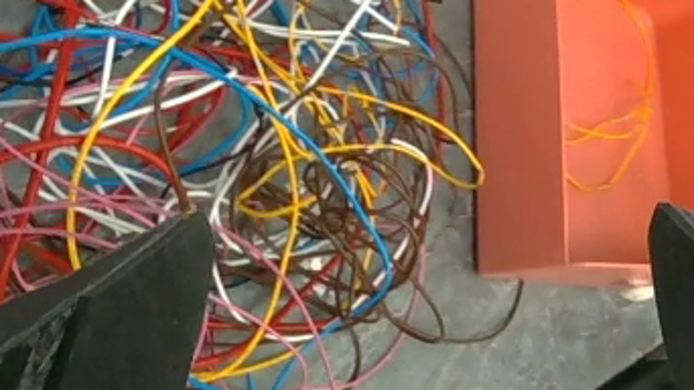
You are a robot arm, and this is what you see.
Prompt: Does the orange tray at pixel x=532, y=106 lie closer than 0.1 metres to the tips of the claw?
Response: no

